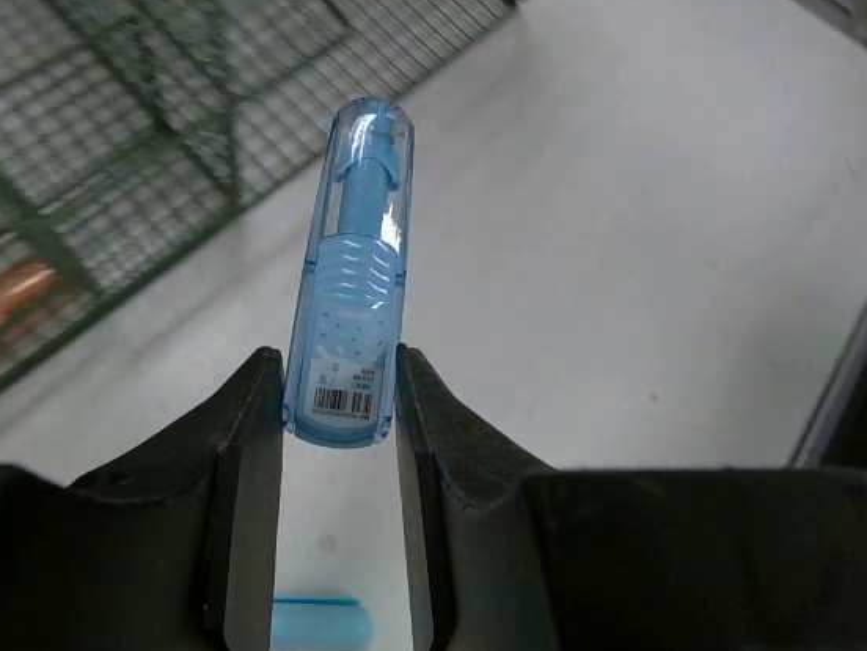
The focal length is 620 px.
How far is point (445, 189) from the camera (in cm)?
33.7
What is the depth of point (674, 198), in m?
0.356
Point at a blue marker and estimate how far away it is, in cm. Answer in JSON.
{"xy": [349, 318], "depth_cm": 13.7}
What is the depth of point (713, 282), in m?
0.340
